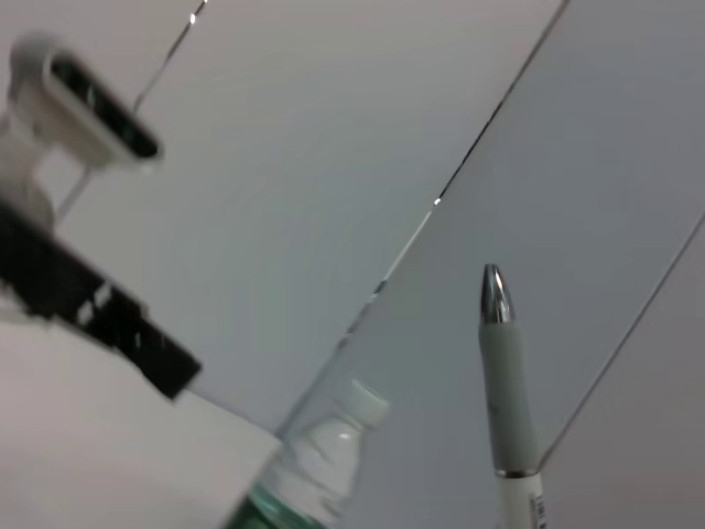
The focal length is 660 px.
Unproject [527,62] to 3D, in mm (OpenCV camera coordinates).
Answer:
(231, -282, 930)

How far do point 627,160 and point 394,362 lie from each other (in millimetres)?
352

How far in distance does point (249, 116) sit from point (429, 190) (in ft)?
0.881

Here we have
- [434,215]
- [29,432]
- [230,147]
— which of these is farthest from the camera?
[434,215]

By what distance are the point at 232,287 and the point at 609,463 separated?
0.497m

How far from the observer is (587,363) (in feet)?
2.012

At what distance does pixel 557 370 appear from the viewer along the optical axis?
63.4cm

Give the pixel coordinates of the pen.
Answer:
[501, 374]

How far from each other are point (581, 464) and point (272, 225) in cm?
46.9

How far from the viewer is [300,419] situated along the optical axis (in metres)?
0.923

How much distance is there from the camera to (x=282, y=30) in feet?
2.619

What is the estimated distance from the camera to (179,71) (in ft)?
2.514

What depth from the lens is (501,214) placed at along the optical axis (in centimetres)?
81.4

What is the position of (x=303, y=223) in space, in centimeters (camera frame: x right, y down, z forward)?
(-7.4, -5.6, 86.9)

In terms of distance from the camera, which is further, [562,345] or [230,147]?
[230,147]

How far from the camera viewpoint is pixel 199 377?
2.860 ft

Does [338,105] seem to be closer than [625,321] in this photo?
No

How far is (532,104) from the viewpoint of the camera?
0.877m
